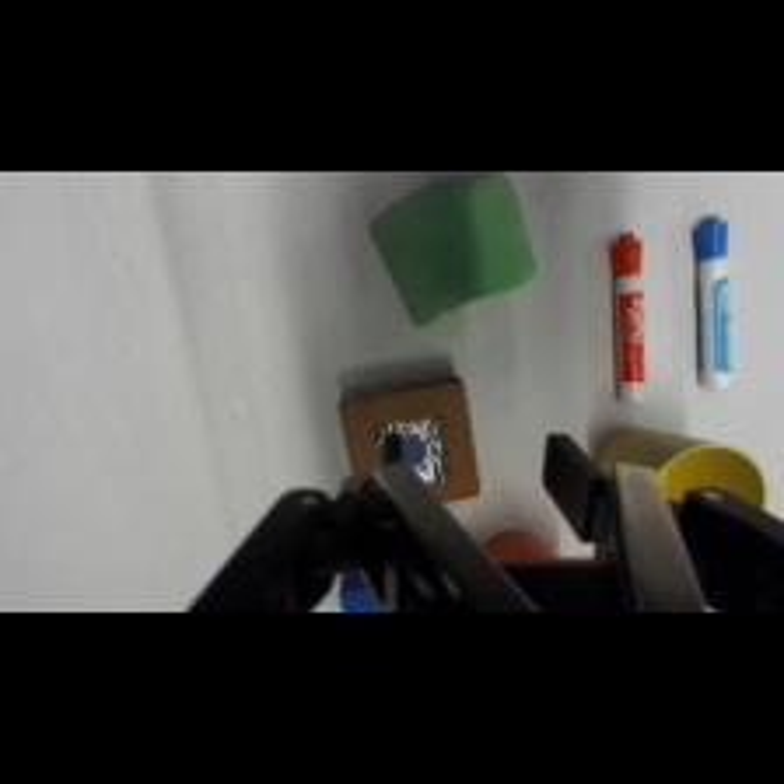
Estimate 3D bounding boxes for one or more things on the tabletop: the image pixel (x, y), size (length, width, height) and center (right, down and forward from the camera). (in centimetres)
1. green block: [446, 246]; [10.1, 8.5, 2.9]; [4.6, -10.4, 30.4] cm

